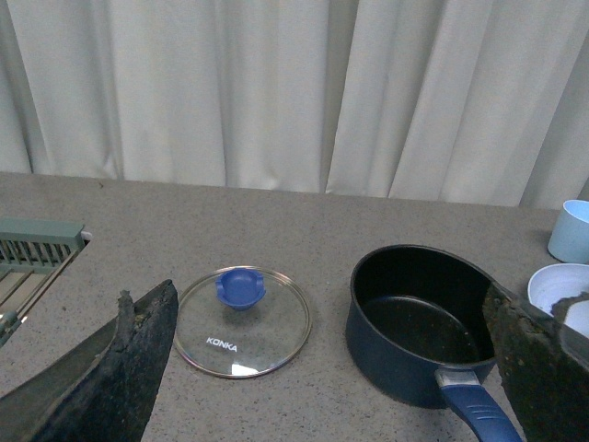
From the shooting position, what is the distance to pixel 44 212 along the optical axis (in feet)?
2.014

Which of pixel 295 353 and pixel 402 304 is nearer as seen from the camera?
pixel 295 353

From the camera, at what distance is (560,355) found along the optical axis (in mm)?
72

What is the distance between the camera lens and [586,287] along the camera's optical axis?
522 mm

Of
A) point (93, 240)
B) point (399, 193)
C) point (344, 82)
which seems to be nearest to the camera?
point (93, 240)

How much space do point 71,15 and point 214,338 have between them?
1.802 feet

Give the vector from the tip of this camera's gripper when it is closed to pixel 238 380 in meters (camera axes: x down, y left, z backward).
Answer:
(0.140, 0.067, -0.275)

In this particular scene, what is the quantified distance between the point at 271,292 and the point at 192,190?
0.313m

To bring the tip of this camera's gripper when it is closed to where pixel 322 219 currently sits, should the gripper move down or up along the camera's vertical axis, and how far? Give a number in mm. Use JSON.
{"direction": "up", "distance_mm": 31}

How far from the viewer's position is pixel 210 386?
37.0 centimetres

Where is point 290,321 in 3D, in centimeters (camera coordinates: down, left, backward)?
(11.5, 0.4, -44.6)

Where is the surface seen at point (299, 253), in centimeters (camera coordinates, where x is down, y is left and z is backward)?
(4.1, -0.9, -56.1)

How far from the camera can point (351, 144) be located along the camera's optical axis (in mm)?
653

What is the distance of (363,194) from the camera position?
727 mm

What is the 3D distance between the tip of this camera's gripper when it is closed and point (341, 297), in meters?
0.397

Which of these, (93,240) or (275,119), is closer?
(93,240)

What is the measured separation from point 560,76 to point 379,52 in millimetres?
300

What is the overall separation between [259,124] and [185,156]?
15.3 cm

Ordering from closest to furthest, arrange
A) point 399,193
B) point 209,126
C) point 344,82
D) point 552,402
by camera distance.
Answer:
point 552,402
point 344,82
point 209,126
point 399,193

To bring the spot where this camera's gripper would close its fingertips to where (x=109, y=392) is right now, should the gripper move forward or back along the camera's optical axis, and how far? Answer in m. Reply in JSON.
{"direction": "back", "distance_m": 0.034}

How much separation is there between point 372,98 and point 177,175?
0.388 metres

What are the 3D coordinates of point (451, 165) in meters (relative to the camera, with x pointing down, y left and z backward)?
(-0.116, -0.297, -0.690)

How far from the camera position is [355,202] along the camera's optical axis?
27.76 inches

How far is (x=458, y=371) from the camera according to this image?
31.4 centimetres

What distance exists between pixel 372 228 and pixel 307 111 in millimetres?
228

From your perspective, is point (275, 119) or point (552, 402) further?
point (275, 119)

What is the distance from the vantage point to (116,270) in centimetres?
50.6
